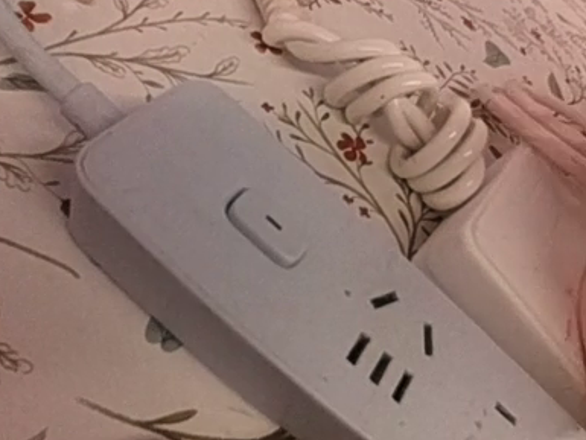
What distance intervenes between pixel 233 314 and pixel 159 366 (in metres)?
0.028

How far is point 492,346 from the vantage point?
119 millimetres

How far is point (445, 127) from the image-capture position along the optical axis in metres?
0.153

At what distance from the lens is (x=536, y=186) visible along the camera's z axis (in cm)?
16.1

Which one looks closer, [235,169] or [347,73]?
[235,169]

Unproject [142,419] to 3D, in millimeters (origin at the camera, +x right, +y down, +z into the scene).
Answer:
(-32, 41, 100)

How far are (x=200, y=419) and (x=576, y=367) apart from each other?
0.103 m

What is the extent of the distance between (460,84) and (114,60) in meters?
0.160

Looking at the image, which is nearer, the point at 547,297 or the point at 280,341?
the point at 280,341

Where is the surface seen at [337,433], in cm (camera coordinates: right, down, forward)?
(0.8, 4.2, 9.7)

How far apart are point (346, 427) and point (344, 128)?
4.26 inches

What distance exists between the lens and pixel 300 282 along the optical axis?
0.103 m

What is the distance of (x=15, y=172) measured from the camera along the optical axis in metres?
0.113

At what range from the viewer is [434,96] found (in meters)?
0.157

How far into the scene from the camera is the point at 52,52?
5.26 inches

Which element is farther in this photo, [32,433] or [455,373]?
[455,373]

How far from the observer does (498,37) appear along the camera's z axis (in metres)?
0.290
